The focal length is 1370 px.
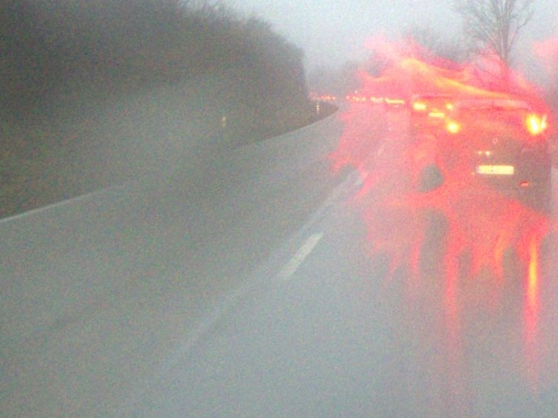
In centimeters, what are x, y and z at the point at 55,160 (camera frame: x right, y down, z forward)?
(-481, -103, 3092)

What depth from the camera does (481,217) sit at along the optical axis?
60.5 feet

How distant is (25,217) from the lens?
58.3 ft

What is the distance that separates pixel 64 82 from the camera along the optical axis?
1448 inches

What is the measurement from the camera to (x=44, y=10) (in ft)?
118

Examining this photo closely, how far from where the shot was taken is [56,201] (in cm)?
1980

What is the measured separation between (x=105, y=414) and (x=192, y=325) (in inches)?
97.2

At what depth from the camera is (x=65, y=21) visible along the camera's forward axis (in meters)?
38.0

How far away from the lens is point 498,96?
1858 centimetres

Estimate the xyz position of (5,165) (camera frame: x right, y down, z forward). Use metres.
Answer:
(-5.27, -0.85, 27.78)

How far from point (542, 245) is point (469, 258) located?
1000 mm

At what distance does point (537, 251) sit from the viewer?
18446 millimetres

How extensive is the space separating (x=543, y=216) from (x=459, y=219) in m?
1.13

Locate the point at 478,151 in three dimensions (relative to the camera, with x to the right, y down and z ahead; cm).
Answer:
(269, -73, 1850)

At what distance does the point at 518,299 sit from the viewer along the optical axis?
1848 centimetres
